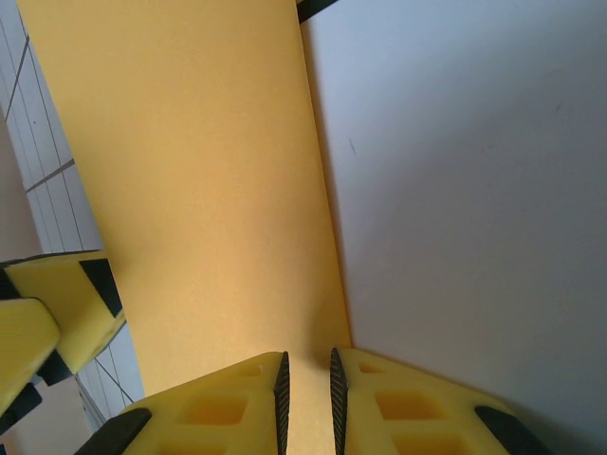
> how far is it the point at (415, 426) to the paper seen at (209, 190)
A straight line from the point at (415, 426) to the paper seen at (209, 190) would be 2.8 in long.
> How far from the camera would you say the paper seen at (209, 190) is?
The range from the camera to the paper seen at (209, 190) is 3.9 in.
> How distant is the point at (502, 414) from the point at (414, 194)?
The distance separating the point at (414, 194) and the point at (502, 414) is roughly 1.6 in.
